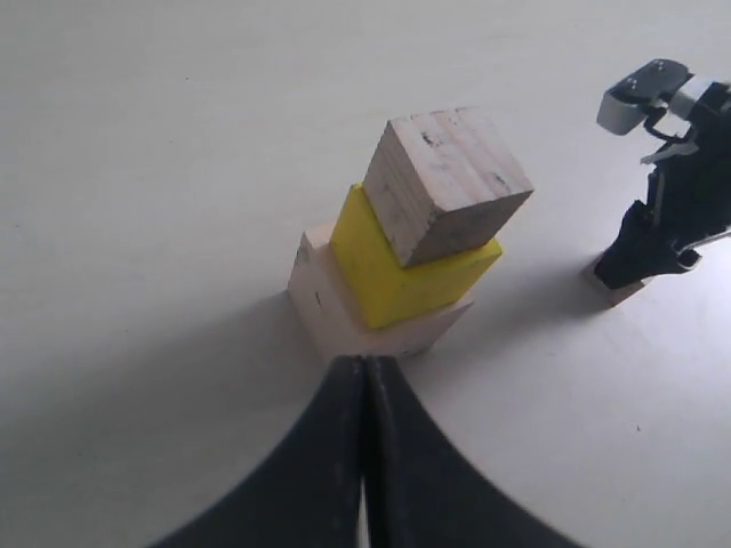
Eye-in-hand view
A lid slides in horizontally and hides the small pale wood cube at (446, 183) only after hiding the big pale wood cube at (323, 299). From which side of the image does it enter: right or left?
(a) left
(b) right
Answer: a
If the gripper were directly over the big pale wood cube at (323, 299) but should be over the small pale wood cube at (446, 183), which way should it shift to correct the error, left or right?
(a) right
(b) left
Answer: a
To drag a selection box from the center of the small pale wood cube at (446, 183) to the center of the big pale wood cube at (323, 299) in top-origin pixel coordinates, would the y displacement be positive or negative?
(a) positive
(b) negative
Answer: a
